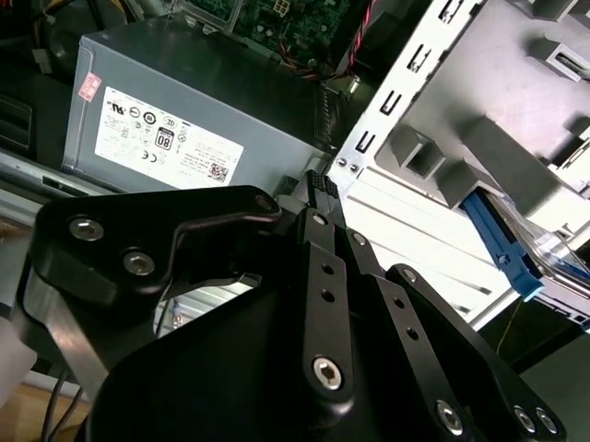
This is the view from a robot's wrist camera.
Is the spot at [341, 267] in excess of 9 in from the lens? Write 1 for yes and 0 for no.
0
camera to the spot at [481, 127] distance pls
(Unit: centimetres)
33.3 cm.
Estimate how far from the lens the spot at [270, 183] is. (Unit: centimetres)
21.4 cm.
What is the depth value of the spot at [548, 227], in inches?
9.4 in.
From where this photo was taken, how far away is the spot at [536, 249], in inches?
11.0 in.
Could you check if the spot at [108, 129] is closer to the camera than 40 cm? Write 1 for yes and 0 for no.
1
